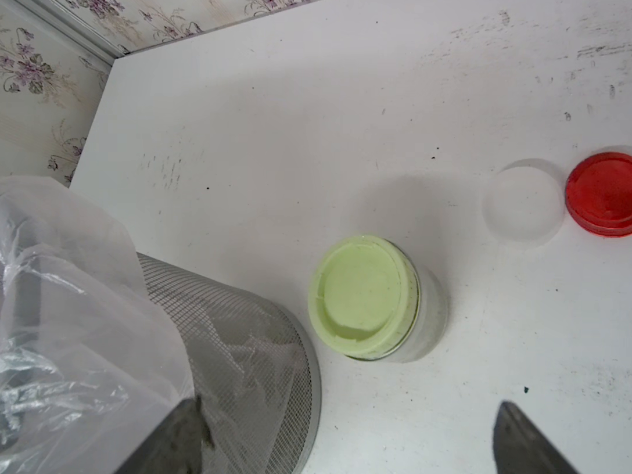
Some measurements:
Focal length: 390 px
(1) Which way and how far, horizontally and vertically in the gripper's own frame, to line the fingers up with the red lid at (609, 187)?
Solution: It's 8.3 inches right and 1.7 inches down in the gripper's frame.
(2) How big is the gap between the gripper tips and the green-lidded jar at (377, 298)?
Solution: Distance is 7.1 inches.
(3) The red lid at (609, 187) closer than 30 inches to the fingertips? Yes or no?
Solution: yes
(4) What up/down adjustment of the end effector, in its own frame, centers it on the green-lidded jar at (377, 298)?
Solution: Move the gripper 3.6 inches down.
